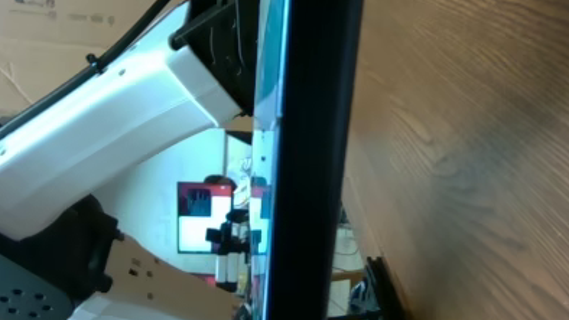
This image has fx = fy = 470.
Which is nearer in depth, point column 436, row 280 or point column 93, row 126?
point column 93, row 126
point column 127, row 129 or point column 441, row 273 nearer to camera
point column 127, row 129
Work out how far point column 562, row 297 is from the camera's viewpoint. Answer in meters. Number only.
0.288
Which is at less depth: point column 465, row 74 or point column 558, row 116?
point column 558, row 116
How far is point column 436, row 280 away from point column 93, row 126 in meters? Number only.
0.353
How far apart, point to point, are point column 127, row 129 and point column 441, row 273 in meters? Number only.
0.329
